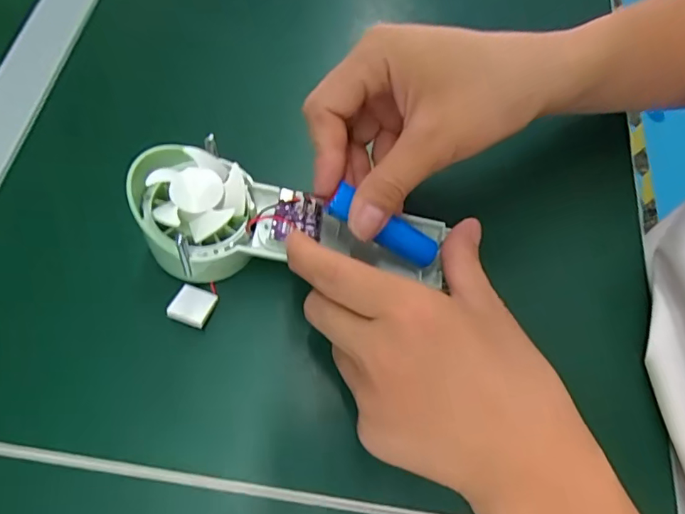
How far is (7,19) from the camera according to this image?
61.6cm

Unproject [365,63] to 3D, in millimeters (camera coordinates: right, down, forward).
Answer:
(11, -88, 230)

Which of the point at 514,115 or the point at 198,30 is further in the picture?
the point at 198,30

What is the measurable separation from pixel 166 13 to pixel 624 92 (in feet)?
1.204

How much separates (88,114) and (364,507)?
0.472m

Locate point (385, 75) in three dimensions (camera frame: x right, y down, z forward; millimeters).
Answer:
(20, -83, 233)

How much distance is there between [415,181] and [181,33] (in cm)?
33.9

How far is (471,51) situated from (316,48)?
15.33 inches

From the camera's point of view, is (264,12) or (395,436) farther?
(264,12)

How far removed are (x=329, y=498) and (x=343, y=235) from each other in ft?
0.444

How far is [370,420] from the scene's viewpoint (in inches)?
8.20

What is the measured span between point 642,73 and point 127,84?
0.445 m

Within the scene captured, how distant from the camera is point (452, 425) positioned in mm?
198

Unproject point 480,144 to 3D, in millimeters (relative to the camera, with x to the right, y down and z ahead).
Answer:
(65, -53, 237)

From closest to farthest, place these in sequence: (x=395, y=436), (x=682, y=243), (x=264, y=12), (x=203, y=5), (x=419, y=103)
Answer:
(x=395, y=436), (x=419, y=103), (x=682, y=243), (x=203, y=5), (x=264, y=12)

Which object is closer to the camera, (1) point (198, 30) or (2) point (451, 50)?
(2) point (451, 50)

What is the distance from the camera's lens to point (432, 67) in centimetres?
22.9

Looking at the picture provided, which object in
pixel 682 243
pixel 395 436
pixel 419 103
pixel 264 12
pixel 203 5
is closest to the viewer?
pixel 395 436

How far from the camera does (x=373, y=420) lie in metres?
0.208

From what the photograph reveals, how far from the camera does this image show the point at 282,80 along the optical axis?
0.594m

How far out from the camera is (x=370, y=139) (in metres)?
0.284

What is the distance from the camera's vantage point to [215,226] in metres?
0.244

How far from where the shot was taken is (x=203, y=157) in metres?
0.260
